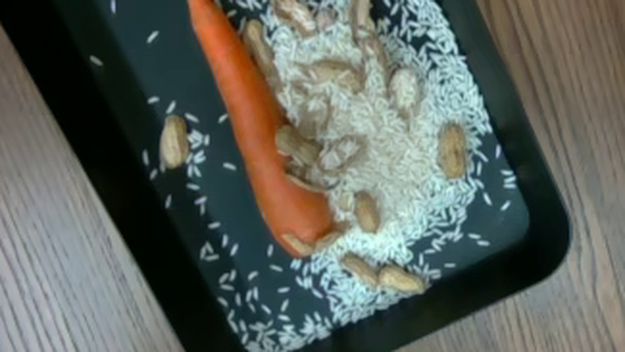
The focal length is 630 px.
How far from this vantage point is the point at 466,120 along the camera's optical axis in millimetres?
309

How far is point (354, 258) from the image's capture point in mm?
322

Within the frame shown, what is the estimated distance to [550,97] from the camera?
307 millimetres

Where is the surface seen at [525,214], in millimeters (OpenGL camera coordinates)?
(111, -20, -311)

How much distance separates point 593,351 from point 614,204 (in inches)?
3.19

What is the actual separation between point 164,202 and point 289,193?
0.227 feet

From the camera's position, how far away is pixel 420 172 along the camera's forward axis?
1.023ft

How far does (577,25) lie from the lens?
0.990ft

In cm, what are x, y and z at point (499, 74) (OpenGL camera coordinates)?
(9.3, 5.1, -30.4)

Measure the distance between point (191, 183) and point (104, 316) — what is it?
8.6 centimetres

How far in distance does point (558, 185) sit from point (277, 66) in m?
0.154

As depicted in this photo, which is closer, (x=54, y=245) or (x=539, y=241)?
(x=539, y=241)

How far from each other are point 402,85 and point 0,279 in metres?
0.231

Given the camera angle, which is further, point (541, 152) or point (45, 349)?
point (45, 349)

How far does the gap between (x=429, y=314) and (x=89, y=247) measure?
0.180 meters

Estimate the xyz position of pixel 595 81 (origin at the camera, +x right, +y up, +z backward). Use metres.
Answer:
(0.144, 0.049, -0.303)

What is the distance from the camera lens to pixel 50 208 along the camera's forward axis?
1.129ft

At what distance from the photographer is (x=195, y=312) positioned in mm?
335

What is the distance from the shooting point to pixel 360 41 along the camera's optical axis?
0.309 meters

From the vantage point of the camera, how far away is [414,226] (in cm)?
31.7
